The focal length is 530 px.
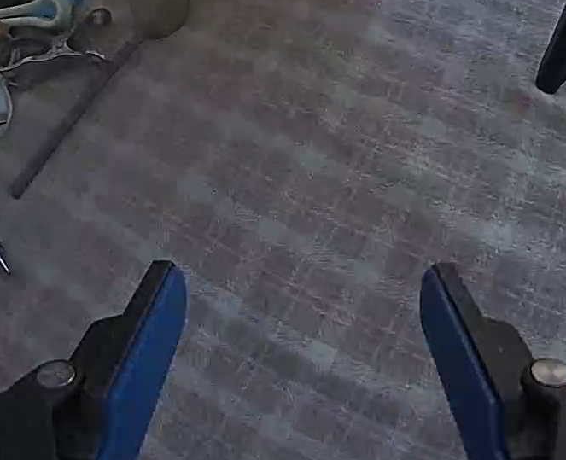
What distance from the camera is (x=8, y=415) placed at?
0.070 metres

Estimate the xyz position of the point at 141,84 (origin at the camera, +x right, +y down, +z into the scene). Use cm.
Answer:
(-8.3, -8.3, 29.1)

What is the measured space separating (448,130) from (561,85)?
0.067 m

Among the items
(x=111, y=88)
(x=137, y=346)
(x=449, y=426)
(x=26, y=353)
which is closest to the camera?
(x=137, y=346)

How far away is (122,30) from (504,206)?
0.818ft

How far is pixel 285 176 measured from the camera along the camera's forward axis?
0.834 feet

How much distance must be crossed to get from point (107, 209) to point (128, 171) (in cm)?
2.4

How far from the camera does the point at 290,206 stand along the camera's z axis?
9.79 inches

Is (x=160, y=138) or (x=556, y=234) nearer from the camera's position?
(x=556, y=234)

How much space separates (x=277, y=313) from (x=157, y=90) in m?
0.145

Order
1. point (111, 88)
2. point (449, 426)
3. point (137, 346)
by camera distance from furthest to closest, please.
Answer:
1. point (111, 88)
2. point (449, 426)
3. point (137, 346)

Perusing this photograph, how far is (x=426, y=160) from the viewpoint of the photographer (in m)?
0.241

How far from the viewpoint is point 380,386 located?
0.216 metres

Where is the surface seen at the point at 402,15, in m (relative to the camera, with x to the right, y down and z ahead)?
(0.067, -0.117, 0.269)

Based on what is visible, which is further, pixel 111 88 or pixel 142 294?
pixel 111 88

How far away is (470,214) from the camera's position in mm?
229

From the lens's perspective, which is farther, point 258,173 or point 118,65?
point 118,65

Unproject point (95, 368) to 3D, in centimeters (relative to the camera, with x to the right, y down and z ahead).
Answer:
(-3.2, 2.5, 8.6)

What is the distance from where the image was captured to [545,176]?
8.89 inches

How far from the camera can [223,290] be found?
0.797 ft

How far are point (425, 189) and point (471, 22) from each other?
0.102 meters

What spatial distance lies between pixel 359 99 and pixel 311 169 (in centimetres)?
4.5

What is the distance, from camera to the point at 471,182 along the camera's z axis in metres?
0.233
